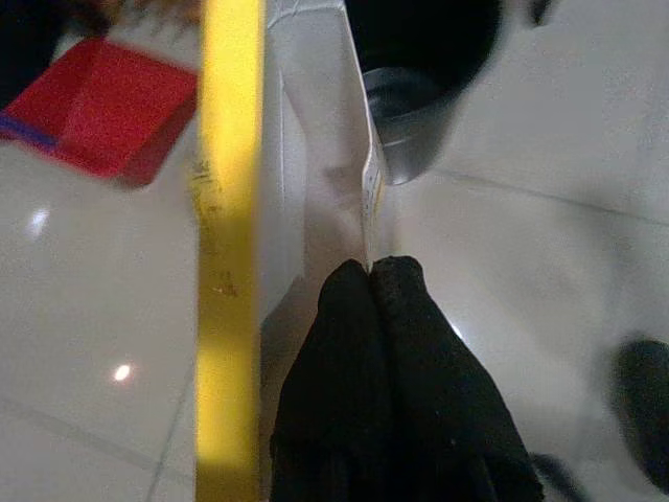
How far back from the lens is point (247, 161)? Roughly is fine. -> 0.07 metres
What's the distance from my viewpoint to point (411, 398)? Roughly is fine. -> 0.06 metres
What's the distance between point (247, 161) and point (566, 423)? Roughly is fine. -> 0.63 metres
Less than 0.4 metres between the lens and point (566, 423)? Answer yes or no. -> No
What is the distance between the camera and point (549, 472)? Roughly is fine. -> 0.55 metres
